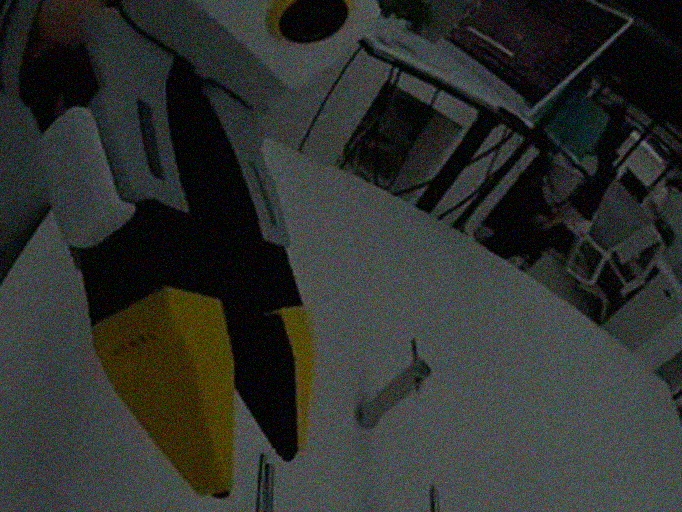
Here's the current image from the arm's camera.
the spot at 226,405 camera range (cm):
9.6
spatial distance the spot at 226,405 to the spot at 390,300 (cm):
32.6
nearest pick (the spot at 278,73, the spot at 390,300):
spot at 278,73
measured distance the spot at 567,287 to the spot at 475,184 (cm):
166.6
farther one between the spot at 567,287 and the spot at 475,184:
spot at 567,287
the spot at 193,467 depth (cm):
9.1
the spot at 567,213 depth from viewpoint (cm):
208.9
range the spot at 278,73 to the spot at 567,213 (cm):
225.0
